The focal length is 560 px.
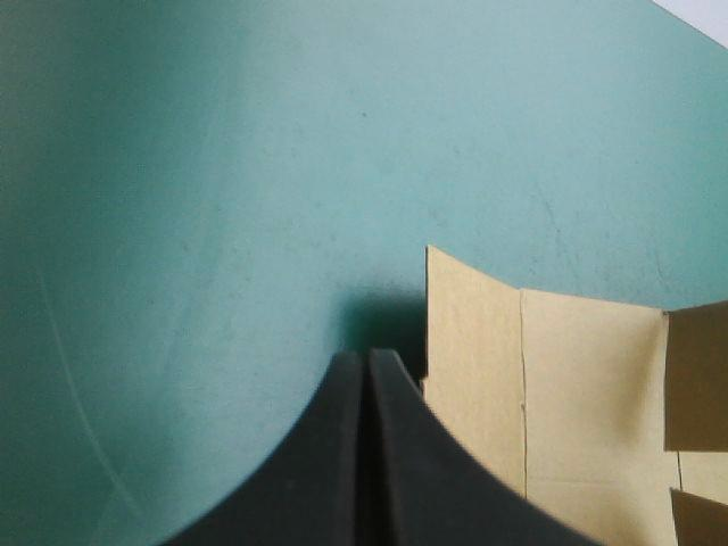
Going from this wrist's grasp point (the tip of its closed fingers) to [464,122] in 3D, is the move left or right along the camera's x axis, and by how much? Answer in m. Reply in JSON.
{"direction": "right", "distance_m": 0.069}

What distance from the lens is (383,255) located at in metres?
0.318

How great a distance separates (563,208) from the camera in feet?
1.279

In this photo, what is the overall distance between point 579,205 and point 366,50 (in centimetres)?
18.2

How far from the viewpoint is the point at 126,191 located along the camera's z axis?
0.879 ft

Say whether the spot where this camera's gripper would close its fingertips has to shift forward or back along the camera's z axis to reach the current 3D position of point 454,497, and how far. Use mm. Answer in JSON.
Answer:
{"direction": "back", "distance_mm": 53}

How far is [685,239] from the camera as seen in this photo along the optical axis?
435mm

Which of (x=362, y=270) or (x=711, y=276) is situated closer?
(x=362, y=270)

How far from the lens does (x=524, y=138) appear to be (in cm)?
39.5

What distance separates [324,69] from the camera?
341 mm

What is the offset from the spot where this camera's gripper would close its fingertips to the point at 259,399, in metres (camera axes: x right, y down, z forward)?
(-0.048, 0.041, 0.145)

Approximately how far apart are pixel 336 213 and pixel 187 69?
110 millimetres

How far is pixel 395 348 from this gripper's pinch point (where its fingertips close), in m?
0.185

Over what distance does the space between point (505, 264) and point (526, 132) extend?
10.5cm

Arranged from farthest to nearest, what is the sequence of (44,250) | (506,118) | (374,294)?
(506,118), (374,294), (44,250)

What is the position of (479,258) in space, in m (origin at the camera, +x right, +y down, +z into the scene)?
(0.074, 0.009, 0.346)

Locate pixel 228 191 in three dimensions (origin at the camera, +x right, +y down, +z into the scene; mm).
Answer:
(-68, -27, 290)

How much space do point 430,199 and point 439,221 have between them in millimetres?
14

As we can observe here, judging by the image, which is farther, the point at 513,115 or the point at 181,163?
the point at 513,115

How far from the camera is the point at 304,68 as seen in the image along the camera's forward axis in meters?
0.334

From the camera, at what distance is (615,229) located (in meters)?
0.405

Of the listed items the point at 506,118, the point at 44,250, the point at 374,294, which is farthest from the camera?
the point at 506,118

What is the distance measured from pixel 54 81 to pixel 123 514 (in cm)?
19.7

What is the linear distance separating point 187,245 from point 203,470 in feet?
0.336

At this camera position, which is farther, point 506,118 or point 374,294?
point 506,118

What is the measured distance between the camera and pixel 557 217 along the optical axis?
1.263 ft

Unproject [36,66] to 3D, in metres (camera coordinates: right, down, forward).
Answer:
(-0.152, -0.084, 0.268)
